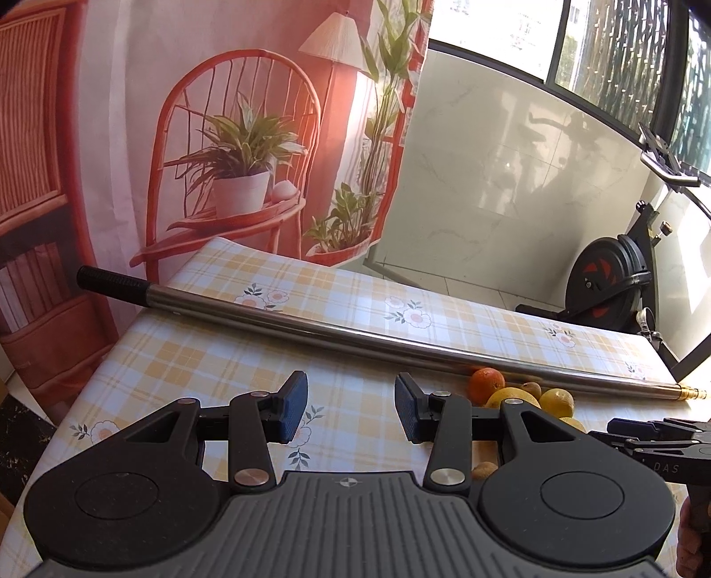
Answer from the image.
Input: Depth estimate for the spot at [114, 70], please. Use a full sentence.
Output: From the lens, the spot at [114, 70] is about 276 mm away.
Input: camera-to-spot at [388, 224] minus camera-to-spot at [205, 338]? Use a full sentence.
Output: From the camera, the spot at [388, 224] is more distant than the spot at [205, 338] by 1050 mm.
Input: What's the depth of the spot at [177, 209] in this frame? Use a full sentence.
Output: The camera depth at the spot at [177, 209] is 507 mm.
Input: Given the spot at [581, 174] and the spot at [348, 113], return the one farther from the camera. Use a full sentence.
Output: Depth comparison of the spot at [581, 174] and the spot at [348, 113]: the farther is the spot at [581, 174].
